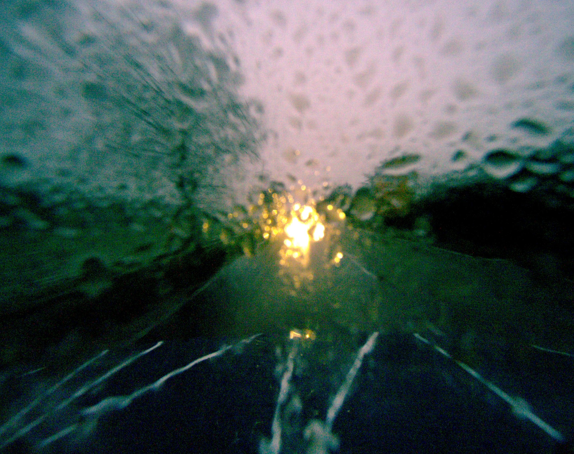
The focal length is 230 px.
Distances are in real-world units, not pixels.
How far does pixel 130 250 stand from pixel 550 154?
32778mm

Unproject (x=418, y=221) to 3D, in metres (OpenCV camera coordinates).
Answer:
(13.92, -0.62, 23.61)

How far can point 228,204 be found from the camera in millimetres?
17752

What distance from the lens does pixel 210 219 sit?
14008 mm

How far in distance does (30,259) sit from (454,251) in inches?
1262

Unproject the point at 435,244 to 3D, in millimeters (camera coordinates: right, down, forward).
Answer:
(6817, 800, 10253)

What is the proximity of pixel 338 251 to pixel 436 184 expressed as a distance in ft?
50.8

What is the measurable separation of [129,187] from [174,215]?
3988 mm

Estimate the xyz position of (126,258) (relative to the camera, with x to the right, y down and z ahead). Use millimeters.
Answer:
(-13582, 2592, 20585)

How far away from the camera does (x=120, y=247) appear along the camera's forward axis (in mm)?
28927

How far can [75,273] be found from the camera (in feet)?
50.6

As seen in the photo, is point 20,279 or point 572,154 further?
point 20,279

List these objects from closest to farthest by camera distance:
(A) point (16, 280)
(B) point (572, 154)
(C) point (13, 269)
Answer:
(B) point (572, 154) → (A) point (16, 280) → (C) point (13, 269)

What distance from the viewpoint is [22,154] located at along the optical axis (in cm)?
496

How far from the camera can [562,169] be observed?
356 inches

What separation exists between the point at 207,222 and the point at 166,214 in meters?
1.97

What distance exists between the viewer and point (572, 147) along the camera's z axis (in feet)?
28.7

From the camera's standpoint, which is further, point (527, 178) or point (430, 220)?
point (430, 220)

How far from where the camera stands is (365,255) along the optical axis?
29.5 ft

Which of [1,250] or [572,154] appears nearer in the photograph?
[572,154]

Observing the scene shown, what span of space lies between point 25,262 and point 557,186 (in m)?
34.5

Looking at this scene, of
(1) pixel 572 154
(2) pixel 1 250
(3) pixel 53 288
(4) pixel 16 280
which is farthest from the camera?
(2) pixel 1 250

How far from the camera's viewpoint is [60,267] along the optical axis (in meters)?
17.6
